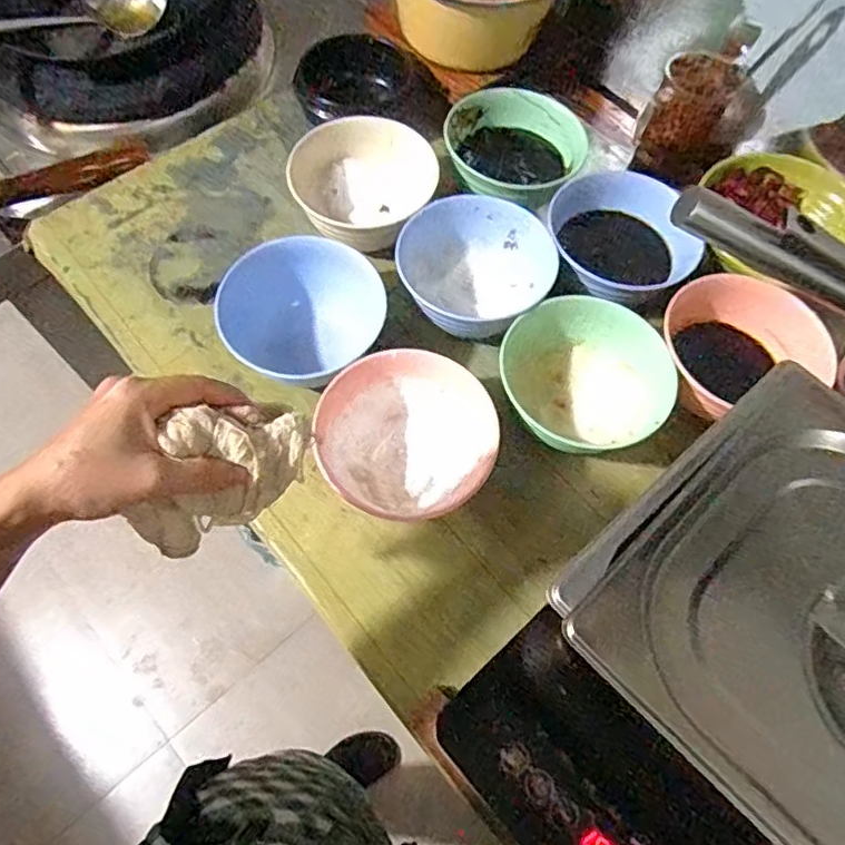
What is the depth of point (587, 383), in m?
0.595
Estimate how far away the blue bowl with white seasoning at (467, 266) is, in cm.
68.4
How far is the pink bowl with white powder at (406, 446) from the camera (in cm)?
60.8
